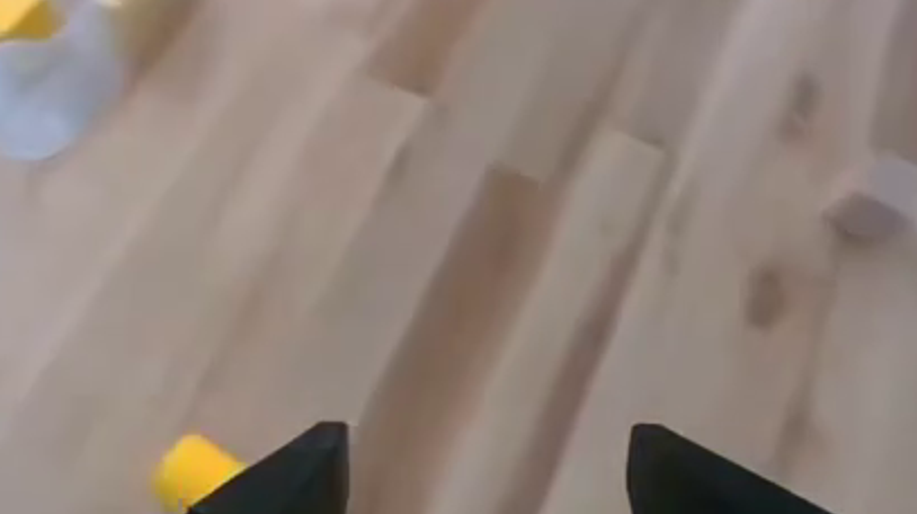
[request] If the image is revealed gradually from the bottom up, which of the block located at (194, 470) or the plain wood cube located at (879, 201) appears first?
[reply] The block
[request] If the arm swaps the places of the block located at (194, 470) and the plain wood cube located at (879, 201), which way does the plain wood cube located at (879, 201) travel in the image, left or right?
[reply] Left
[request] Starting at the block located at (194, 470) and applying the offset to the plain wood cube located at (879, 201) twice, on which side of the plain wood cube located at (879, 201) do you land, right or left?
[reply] Right
